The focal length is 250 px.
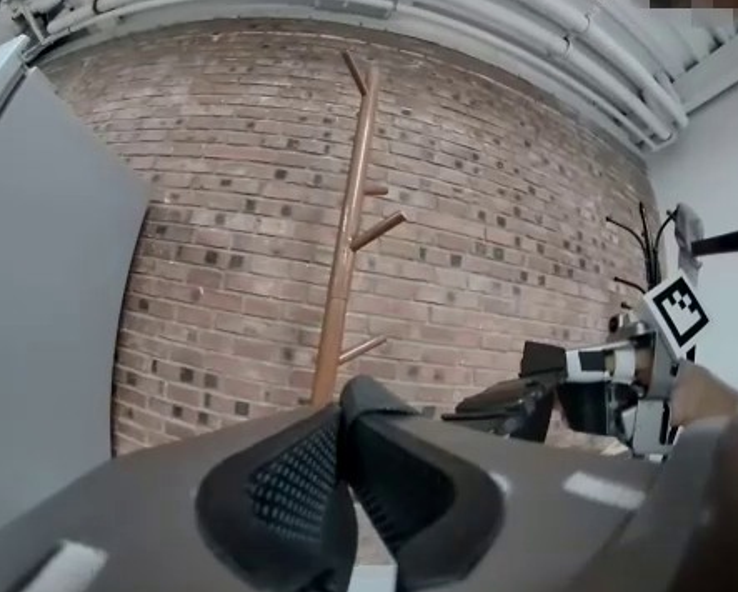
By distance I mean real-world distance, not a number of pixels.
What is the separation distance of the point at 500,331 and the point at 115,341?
1.22m

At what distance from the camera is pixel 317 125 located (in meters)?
0.72

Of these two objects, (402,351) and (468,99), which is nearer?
(402,351)

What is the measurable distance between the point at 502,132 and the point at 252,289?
111.6 centimetres

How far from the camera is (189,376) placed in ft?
1.94

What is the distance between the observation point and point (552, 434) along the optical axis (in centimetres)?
77.1

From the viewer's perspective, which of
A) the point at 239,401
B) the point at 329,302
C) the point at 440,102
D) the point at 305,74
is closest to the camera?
the point at 329,302

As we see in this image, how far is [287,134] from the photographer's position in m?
0.70

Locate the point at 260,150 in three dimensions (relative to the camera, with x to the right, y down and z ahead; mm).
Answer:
(-337, -462, 677)

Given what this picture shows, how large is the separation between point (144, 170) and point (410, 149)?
92.2 cm

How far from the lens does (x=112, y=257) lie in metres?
0.44

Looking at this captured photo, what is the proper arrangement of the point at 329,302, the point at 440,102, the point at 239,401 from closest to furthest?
the point at 329,302
the point at 239,401
the point at 440,102

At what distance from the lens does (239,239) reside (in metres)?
0.65

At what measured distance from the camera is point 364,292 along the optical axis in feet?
2.31

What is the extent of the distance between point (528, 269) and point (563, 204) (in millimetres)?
393

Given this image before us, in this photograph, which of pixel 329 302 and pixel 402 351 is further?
pixel 402 351

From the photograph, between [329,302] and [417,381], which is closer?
[329,302]

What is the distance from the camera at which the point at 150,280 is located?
58.5cm

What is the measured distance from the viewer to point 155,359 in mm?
572

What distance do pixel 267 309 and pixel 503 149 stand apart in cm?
104.6

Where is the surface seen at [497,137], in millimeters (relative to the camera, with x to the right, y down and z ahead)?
(529, -626, 855)

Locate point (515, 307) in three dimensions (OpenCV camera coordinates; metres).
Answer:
(0.494, 0.042, 0.794)

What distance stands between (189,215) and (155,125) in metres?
0.44
